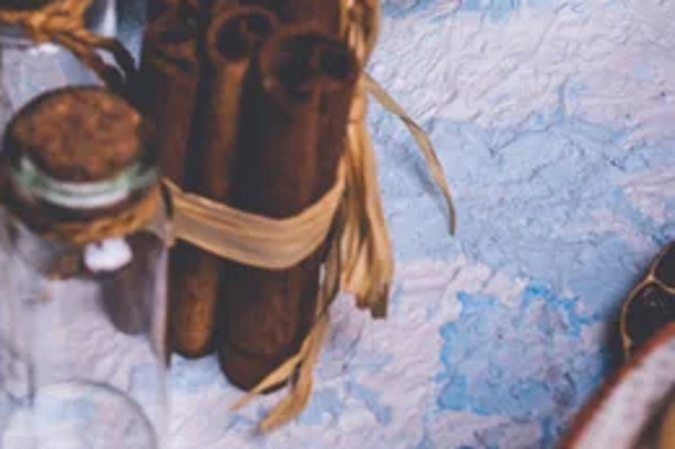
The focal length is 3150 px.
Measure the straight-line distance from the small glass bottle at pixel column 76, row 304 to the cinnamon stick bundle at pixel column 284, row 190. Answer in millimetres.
49 mm
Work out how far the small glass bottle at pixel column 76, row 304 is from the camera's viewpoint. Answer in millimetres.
577 mm
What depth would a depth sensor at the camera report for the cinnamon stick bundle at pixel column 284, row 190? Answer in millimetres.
556 mm
